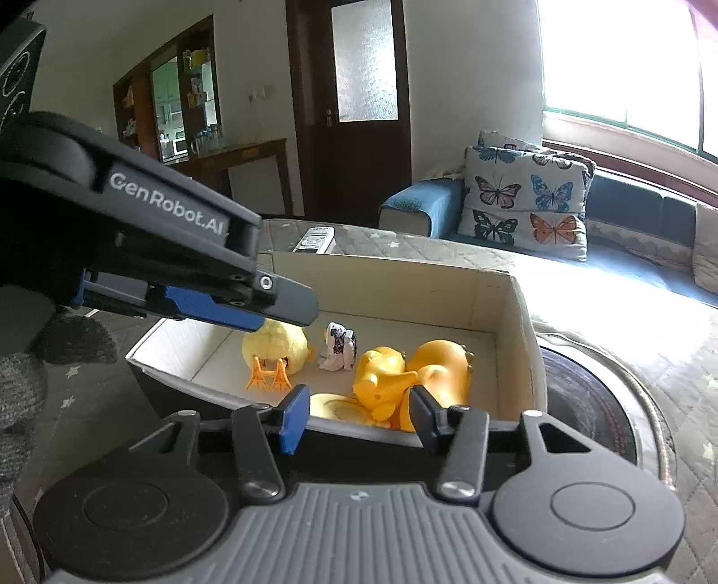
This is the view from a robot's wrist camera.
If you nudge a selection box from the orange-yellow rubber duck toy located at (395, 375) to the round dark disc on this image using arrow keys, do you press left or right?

Right

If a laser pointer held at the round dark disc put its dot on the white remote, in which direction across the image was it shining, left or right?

Left

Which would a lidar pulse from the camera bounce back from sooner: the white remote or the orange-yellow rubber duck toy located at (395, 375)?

The orange-yellow rubber duck toy

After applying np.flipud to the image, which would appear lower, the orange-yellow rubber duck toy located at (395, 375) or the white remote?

The white remote

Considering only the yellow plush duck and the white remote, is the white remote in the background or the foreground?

The background

